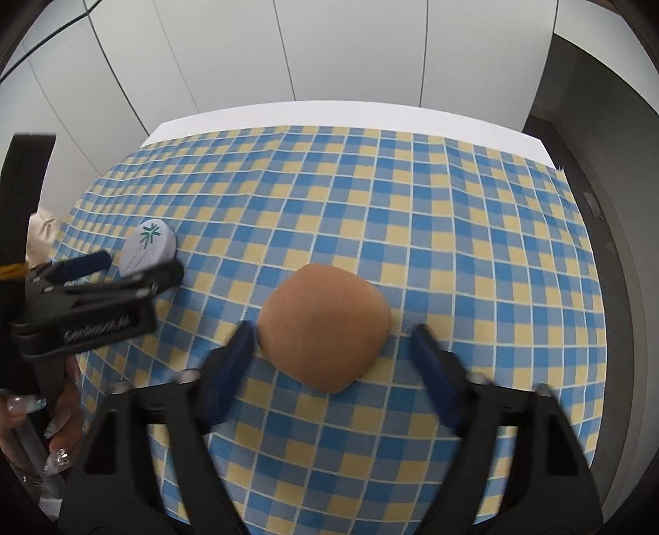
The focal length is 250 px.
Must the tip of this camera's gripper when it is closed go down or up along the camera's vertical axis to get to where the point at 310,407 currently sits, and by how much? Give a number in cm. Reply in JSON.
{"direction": "down", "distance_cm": 3.3}

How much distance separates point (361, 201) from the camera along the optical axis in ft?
0.518

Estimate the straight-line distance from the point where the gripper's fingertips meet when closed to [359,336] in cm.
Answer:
2.9

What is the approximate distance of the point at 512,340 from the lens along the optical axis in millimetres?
106

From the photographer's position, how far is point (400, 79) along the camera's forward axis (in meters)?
0.684

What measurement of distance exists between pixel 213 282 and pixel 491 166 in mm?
221

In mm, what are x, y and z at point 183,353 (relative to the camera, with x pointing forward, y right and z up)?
(121, -84, -54)

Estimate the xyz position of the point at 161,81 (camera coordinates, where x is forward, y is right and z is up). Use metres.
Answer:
(0.724, -0.755, 0.794)

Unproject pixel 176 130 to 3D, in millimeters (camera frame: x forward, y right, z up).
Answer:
(250, -198, 166)

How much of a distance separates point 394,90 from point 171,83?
3.074 feet

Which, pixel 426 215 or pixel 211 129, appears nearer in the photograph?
pixel 426 215

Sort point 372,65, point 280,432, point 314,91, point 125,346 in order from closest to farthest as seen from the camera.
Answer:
point 280,432, point 125,346, point 372,65, point 314,91

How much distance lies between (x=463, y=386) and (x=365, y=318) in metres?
0.050

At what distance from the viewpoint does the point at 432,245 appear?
138mm

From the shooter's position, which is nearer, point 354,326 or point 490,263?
point 354,326

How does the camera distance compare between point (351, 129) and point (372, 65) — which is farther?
point (372, 65)

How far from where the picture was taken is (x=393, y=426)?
3.78 inches

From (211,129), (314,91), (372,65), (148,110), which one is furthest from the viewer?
(148,110)

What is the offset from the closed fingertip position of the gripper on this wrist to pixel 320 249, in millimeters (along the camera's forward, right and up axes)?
(15, -7, 43)

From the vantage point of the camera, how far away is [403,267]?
0.438 feet

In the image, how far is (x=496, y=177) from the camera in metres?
0.159

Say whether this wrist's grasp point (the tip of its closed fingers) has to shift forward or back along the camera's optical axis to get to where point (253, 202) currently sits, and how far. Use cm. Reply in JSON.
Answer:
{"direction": "forward", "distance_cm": 3.8}

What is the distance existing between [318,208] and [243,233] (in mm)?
51

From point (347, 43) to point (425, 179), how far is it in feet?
2.543

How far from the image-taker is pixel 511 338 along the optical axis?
4.19 inches

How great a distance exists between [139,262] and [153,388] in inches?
4.25

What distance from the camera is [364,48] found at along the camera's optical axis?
604 millimetres
